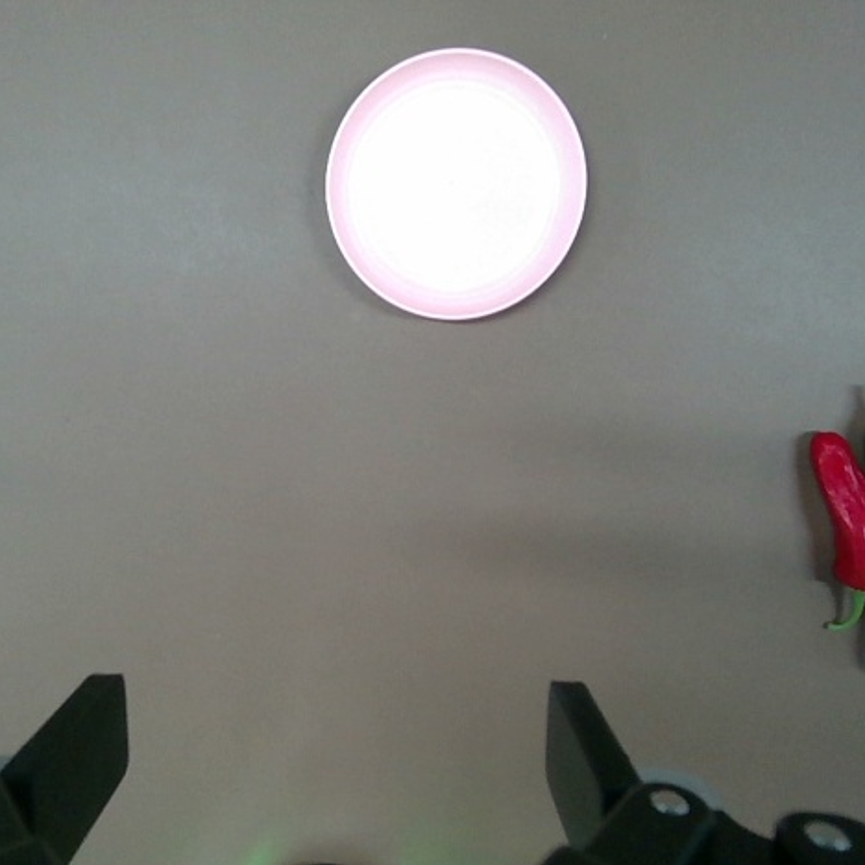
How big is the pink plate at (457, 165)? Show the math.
Physical span ≈ 19.9 cm
Opposite edges: (455, 48), (455, 318)
Apparent span = 318 − 48 = 270 px
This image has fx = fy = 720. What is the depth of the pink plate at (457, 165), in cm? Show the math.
Depth = focal length × physical span ÷ apparent span = 720 × 19.9 ÷ 270 = 53.1 cm
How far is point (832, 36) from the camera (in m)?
0.538
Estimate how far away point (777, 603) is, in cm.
62.2
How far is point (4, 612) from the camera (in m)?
0.657
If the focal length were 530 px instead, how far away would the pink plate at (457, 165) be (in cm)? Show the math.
Depth = focal length × physical span ÷ apparent span = 530 × 19.9 ÷ 270 = 39.1 cm
